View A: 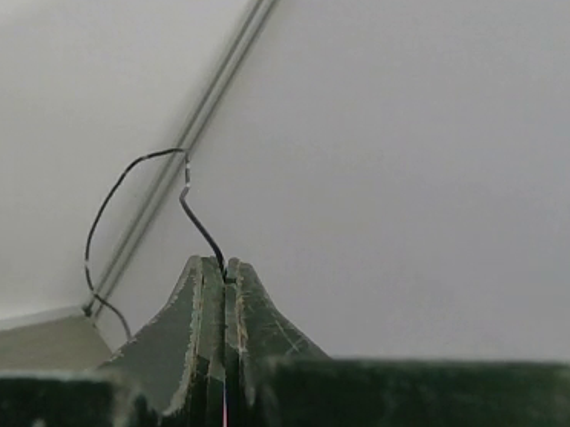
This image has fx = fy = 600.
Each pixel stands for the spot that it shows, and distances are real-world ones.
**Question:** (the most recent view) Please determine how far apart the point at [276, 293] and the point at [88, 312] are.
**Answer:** approx 44.4 centimeters

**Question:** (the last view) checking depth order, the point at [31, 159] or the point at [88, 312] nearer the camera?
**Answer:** Closer: the point at [31, 159]

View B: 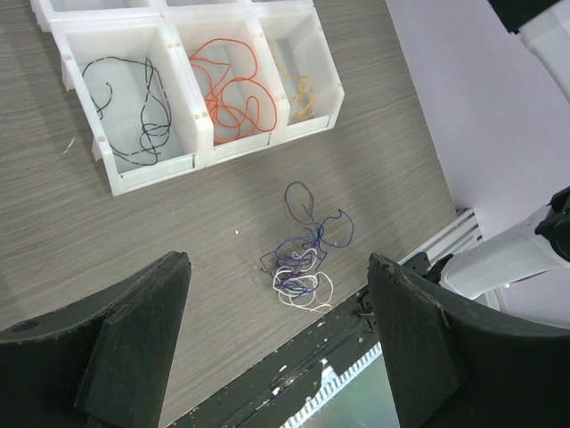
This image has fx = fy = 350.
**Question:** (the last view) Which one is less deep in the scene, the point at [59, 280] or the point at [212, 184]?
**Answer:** That would be the point at [59, 280].

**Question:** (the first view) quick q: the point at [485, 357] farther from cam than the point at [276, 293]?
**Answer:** no

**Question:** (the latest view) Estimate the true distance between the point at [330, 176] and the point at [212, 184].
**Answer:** Just about 21.9 centimeters.

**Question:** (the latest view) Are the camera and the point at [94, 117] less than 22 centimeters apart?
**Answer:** no

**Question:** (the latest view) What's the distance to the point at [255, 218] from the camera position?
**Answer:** I'd say 53.9 centimeters.

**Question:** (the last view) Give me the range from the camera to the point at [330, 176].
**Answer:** The point at [330, 176] sits about 62.2 centimeters away.

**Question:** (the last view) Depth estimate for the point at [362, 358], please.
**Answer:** The camera is 61.8 centimeters from the point at [362, 358].

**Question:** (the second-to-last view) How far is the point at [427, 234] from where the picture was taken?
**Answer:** Approximately 85.0 centimeters.

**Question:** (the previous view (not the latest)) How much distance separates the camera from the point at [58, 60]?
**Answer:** The point at [58, 60] sits about 78.4 centimeters away.

